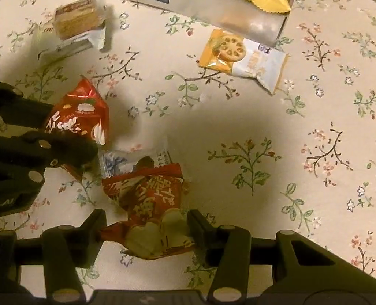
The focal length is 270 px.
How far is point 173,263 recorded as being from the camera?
0.182m

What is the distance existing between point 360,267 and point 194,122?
19.5 cm

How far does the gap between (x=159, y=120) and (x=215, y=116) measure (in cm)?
4.5

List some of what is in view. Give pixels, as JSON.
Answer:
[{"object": "silver-blue wrapped snack", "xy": [134, 160]}]

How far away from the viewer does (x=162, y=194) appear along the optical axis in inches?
4.99

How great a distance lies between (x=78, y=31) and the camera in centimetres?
21.7

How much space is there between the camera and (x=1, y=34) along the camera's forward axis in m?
0.241

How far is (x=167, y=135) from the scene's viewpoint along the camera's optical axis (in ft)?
0.685

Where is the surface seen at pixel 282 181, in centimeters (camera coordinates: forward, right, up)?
(20.4, 7.5, -2.2)

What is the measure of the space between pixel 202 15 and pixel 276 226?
0.645ft

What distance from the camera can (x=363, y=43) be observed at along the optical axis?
10.13 inches

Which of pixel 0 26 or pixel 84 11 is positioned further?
pixel 0 26

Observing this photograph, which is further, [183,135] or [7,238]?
[183,135]

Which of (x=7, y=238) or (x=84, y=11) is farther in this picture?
(x=84, y=11)

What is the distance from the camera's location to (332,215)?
0.199 meters

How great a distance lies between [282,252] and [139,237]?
0.061 metres

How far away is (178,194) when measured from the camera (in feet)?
0.436

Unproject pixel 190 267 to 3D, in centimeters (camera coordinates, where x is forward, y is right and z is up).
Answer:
(18.2, 0.4, -8.2)
